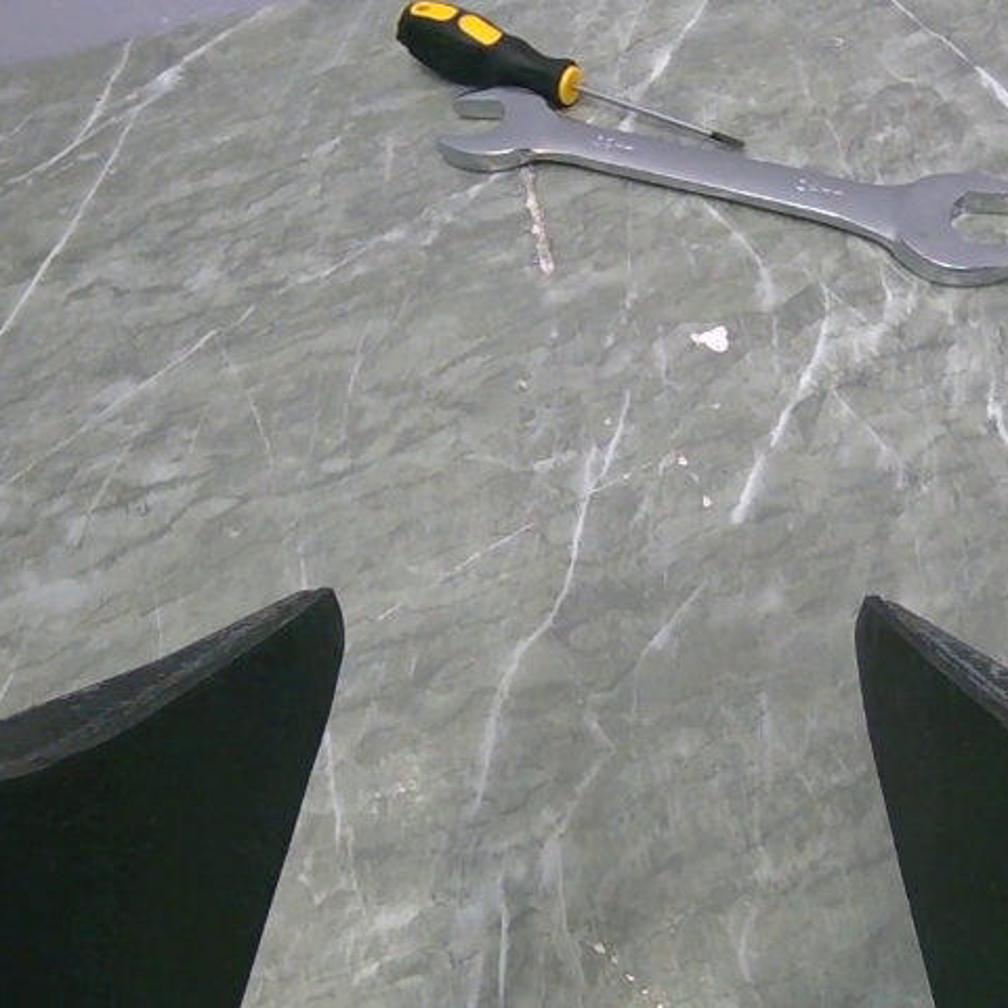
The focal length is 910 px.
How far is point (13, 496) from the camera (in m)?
0.29
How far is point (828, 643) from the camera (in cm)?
23.6
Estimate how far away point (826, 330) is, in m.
0.29
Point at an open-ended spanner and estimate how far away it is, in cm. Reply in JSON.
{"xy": [904, 215], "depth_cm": 30.6}
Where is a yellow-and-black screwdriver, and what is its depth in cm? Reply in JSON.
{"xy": [458, 43], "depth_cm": 35.9}
